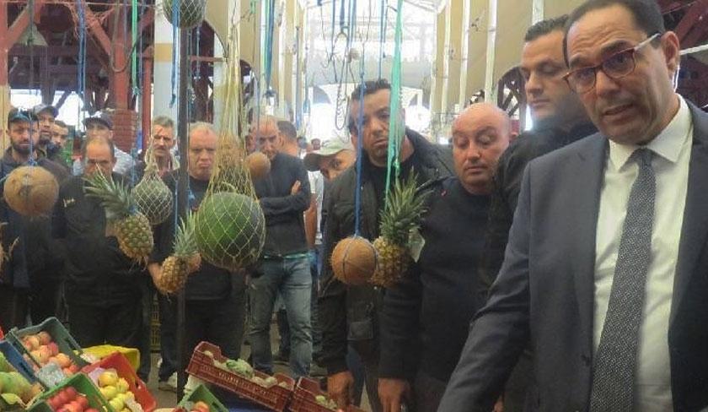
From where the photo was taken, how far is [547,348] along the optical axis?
136 cm

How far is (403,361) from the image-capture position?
2520 mm

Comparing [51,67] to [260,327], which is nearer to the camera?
[260,327]

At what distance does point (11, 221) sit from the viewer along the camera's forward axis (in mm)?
4305

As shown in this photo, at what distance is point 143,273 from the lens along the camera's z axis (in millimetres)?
4414

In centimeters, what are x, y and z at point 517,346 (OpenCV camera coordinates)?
(29, 25, 145)

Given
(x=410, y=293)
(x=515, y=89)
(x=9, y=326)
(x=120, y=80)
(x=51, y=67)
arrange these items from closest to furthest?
(x=410, y=293) < (x=9, y=326) < (x=120, y=80) < (x=515, y=89) < (x=51, y=67)

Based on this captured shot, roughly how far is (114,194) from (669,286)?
7.38 feet

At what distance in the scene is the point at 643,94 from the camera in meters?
1.29

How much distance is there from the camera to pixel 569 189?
1393 millimetres

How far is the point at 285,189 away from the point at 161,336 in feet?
3.67

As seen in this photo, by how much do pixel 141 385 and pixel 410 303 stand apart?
3.20 feet

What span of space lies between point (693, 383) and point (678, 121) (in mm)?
415

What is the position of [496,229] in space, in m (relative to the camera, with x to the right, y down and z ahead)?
(0.35, 0.06, 2.04)

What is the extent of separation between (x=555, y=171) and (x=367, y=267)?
40.4 inches

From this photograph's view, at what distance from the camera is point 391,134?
8.09 ft

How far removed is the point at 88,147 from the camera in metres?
3.92

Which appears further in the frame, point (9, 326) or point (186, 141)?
point (9, 326)

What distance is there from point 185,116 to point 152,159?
2.41 ft

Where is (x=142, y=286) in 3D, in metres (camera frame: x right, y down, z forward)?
(-1.15, 0.44, 4.44)

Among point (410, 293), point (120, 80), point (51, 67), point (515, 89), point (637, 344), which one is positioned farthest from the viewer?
point (51, 67)

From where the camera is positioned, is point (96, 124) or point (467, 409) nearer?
point (467, 409)

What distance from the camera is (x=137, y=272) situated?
4.32m
